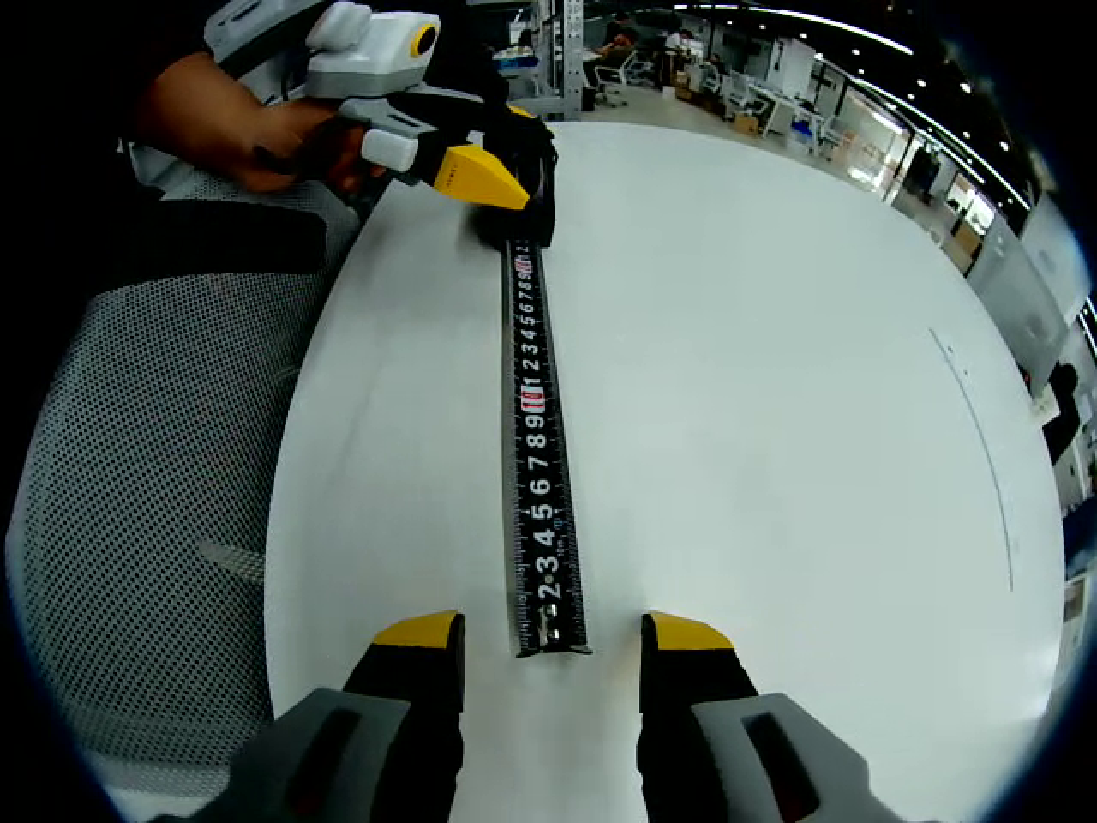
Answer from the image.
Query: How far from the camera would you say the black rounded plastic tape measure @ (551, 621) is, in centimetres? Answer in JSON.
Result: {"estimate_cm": 11}
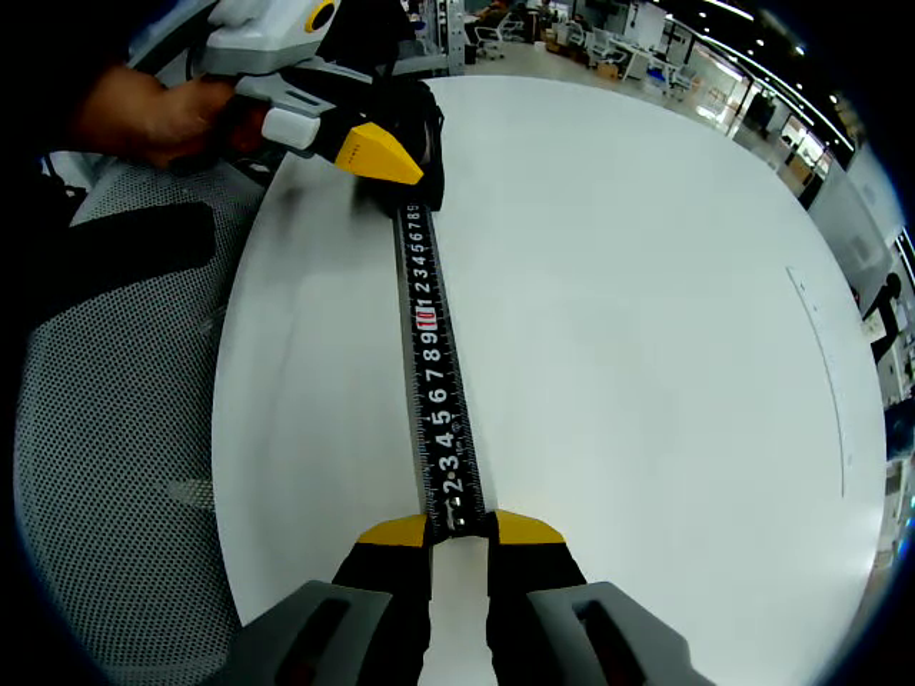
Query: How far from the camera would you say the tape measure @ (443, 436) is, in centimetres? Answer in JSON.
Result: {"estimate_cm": 12}
